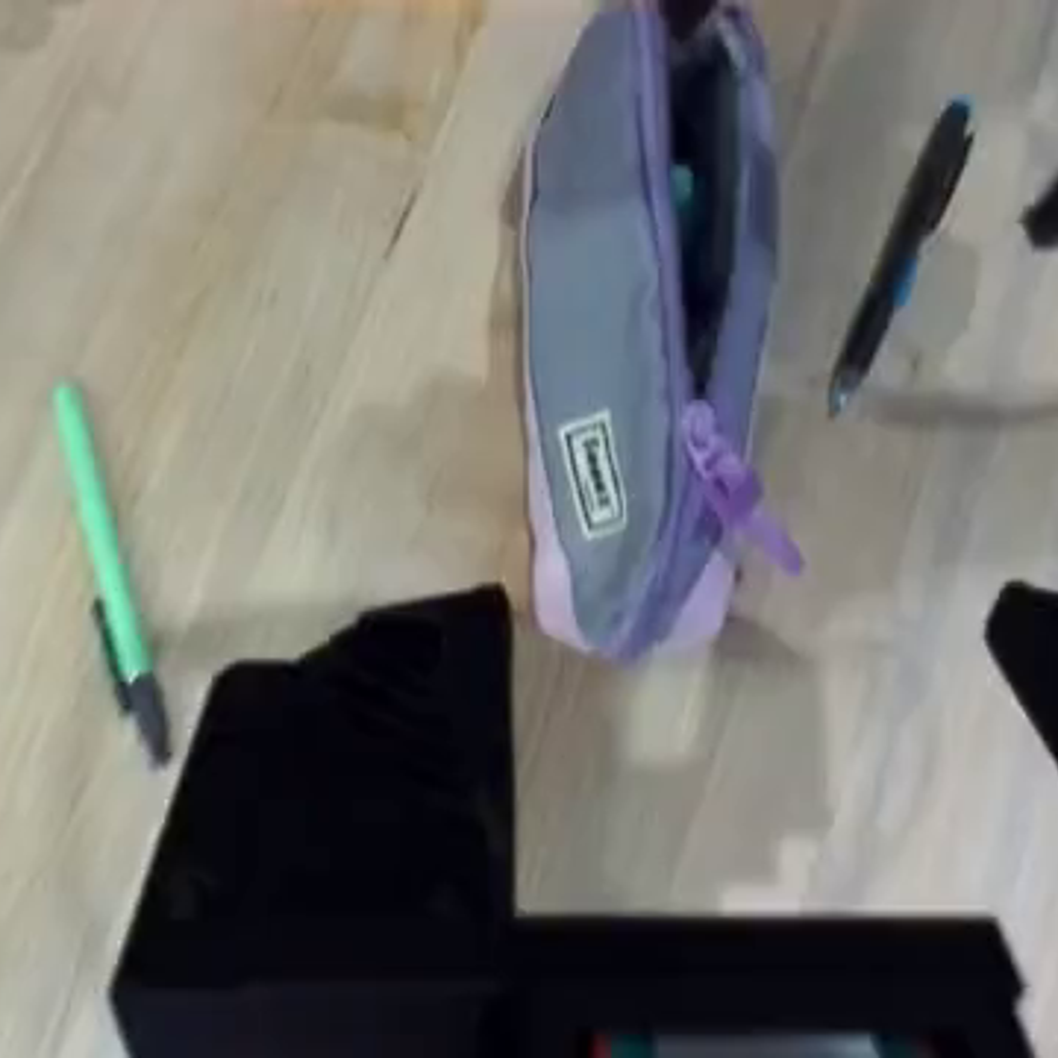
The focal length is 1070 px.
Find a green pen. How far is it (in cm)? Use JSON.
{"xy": [116, 612], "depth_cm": 38.0}
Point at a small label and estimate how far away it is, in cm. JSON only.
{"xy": [586, 436], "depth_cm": 34.8}
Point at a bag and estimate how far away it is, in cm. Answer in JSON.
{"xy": [650, 166], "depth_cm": 33.1}
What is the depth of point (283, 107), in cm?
42.4
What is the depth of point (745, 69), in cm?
35.0
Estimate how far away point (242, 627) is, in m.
0.39
